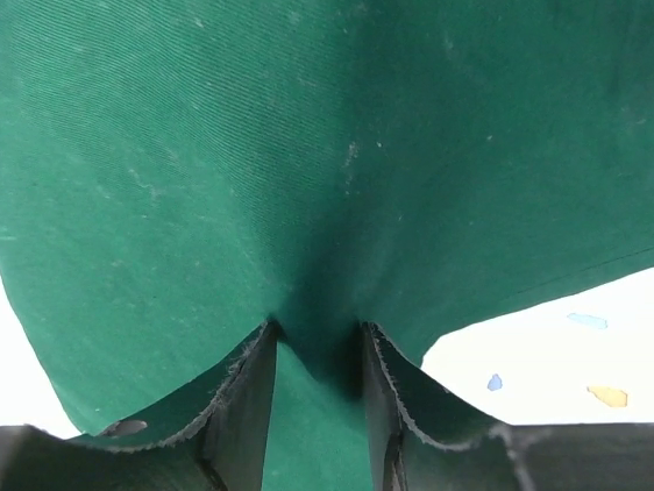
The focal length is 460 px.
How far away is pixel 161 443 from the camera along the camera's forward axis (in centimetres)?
5.7

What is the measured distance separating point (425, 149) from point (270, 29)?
0.168 feet

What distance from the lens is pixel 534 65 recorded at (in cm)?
11.9

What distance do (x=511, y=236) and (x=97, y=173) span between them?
13.7 cm

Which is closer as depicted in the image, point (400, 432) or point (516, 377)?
point (400, 432)

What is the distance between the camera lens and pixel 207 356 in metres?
0.168

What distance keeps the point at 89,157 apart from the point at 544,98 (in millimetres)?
137

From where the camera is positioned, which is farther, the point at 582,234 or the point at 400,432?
the point at 582,234

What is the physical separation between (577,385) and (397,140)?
0.494 feet

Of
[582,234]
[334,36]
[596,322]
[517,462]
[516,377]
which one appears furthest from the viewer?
[516,377]

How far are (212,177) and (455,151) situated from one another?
0.227 feet

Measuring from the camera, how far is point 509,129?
13.0 cm

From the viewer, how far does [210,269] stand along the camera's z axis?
0.146 metres

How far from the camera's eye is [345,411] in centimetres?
15.2

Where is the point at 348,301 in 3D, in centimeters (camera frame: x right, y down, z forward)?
(0.6, 1.7, 13.5)

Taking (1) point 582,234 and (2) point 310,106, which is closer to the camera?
(2) point 310,106

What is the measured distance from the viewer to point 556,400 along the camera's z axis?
0.666 feet

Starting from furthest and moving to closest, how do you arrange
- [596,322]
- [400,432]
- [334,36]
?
1. [596,322]
2. [334,36]
3. [400,432]

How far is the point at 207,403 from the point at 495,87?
4.17 inches

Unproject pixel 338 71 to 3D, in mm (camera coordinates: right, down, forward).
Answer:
(3, -39, 102)

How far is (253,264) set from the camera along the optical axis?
0.429 feet

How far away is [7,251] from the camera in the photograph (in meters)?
0.171

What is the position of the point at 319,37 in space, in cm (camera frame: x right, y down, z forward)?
(-0.2, -4.5, 9.8)
